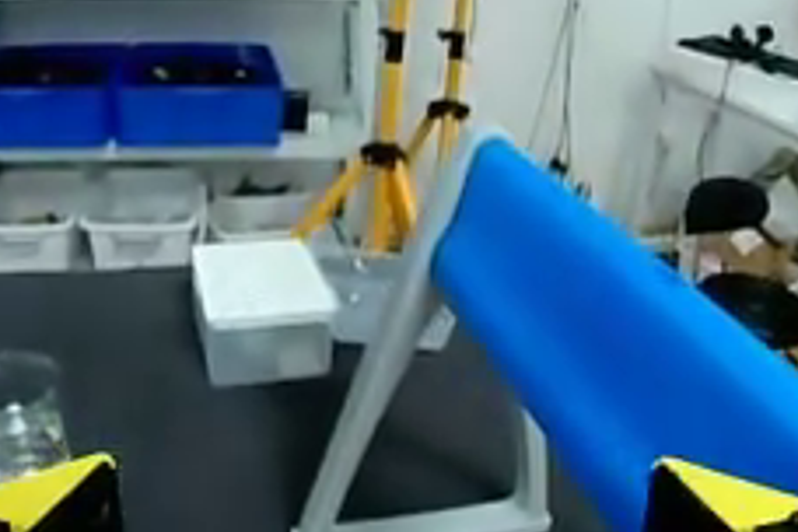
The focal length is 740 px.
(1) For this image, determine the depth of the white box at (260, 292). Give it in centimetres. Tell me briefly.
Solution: The white box at (260, 292) sits about 58.3 centimetres away.
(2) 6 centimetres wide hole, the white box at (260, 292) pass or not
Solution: No
